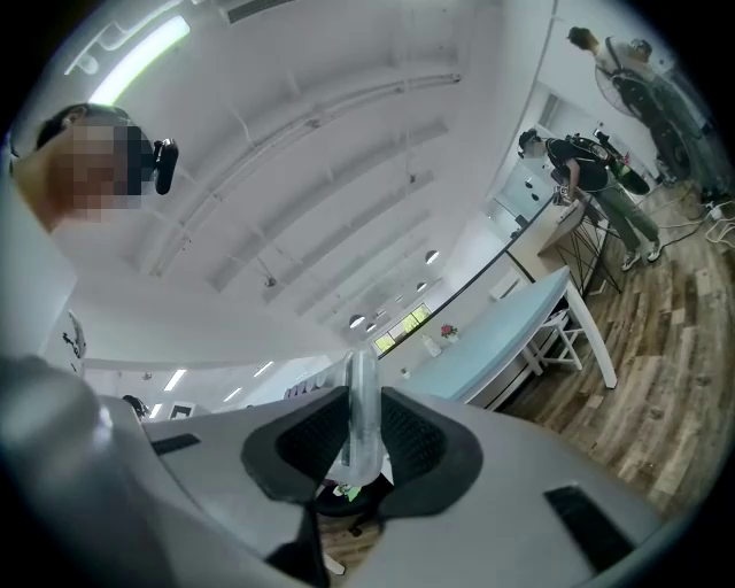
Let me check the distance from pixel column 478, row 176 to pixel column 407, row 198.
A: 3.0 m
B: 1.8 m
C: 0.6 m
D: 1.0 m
B
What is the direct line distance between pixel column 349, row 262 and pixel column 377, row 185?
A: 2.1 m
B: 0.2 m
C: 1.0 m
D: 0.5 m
A
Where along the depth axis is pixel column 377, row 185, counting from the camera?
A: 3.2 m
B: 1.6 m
A
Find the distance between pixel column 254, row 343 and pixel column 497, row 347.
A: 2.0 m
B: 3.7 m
B
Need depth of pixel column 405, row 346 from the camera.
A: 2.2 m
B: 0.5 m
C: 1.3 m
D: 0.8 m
C
